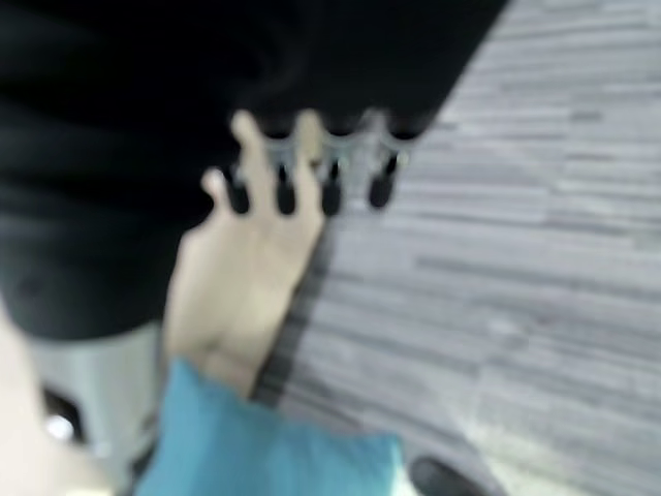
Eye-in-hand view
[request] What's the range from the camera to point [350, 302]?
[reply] approximately 0.690 meters
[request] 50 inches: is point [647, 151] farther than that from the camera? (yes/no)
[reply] no
